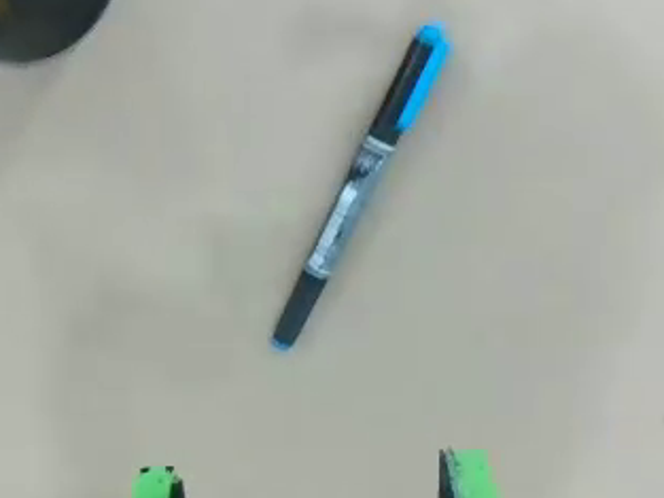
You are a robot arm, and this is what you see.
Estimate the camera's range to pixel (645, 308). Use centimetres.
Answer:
About 28.3 cm.
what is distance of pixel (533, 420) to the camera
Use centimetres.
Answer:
About 30.0 cm.
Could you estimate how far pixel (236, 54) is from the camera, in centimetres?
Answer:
About 26.9 cm.
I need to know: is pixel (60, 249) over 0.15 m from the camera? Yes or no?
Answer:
Yes.
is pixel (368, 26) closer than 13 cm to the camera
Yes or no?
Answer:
No.
